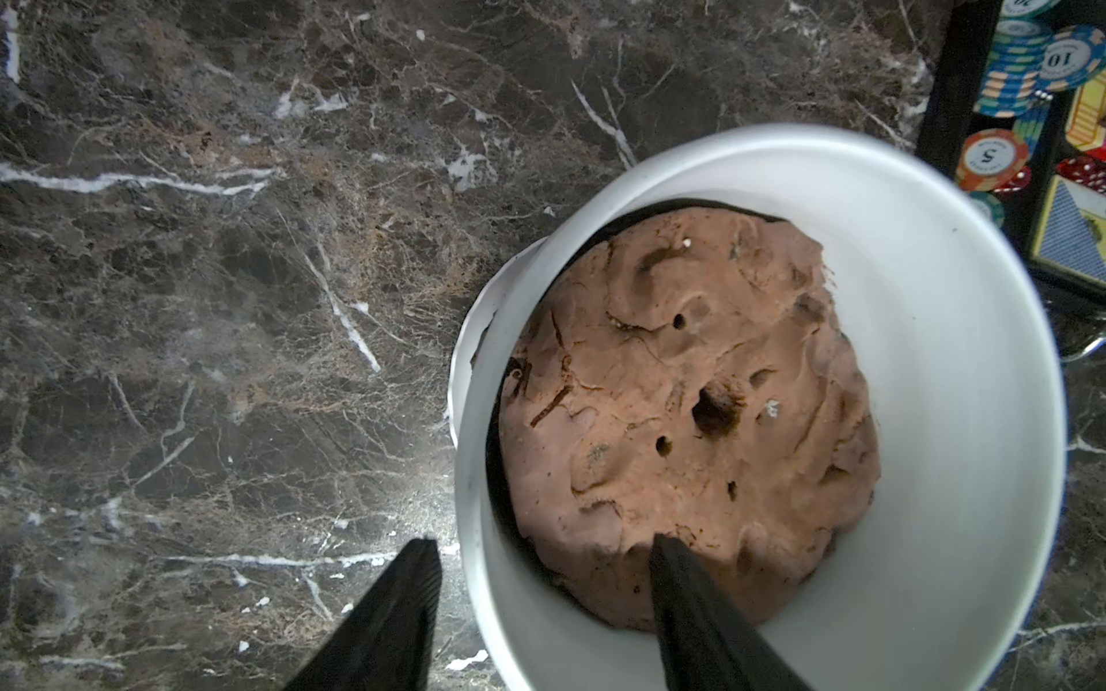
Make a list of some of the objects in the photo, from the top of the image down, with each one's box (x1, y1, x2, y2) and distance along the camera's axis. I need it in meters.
- poker chip: [984, 70, 1039, 88], 0.301 m
- poker chip: [956, 128, 1029, 192], 0.301 m
- brown clay: [499, 208, 880, 630], 0.155 m

